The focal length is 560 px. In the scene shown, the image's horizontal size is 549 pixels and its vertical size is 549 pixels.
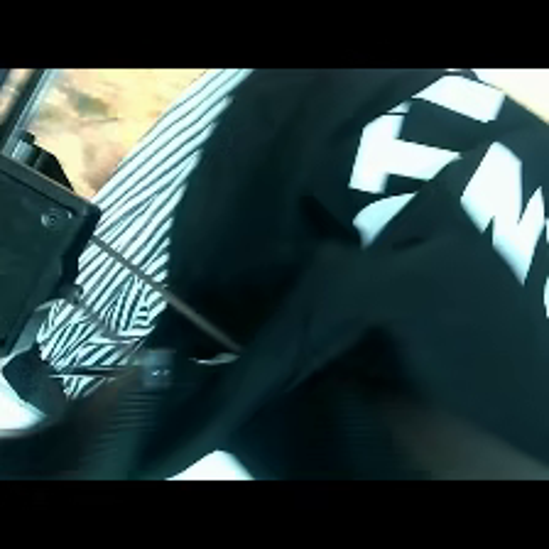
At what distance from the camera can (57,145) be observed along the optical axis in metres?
0.448

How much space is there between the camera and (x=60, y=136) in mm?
447
